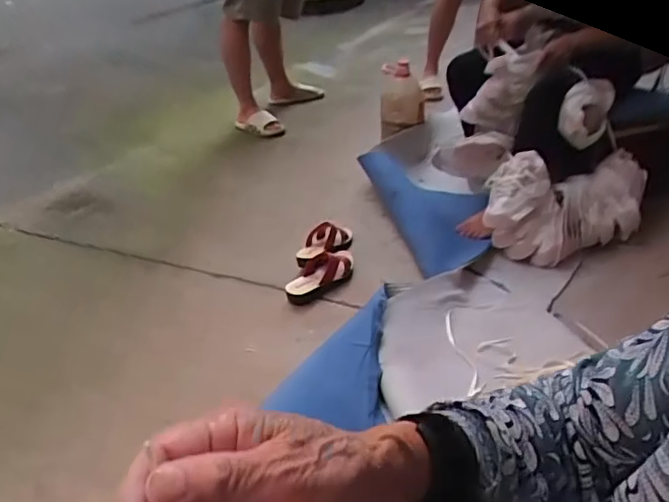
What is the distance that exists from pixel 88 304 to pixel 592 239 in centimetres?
140.7

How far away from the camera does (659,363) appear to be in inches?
12.62

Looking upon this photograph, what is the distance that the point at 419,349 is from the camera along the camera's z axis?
1.183 meters

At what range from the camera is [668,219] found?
1.553 metres

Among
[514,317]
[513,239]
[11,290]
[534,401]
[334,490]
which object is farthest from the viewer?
[11,290]

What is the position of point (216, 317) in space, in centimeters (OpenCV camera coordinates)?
(-31.1, 17.6, 148.8)

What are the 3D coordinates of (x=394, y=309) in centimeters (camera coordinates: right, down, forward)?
(13.1, 12.9, 123.7)

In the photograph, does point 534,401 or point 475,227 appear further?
point 475,227

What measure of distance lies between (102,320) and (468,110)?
47.48 inches

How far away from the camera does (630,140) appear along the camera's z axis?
5.173 ft

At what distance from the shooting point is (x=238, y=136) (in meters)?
2.696

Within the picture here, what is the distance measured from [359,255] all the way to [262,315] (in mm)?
329

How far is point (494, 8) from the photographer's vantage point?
1.702m

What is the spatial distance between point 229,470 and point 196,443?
20 millimetres

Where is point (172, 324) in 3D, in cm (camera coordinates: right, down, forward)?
(-44.6, 20.3, 155.8)

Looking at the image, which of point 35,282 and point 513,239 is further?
point 35,282

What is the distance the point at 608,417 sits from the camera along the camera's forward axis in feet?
1.136

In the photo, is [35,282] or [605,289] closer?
[605,289]

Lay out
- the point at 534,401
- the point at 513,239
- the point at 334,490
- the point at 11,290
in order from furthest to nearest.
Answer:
the point at 11,290 → the point at 513,239 → the point at 534,401 → the point at 334,490

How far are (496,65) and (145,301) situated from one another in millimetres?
1191

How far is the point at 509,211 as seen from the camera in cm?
147.4

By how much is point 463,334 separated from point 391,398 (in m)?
0.245

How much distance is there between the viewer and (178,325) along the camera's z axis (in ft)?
5.091
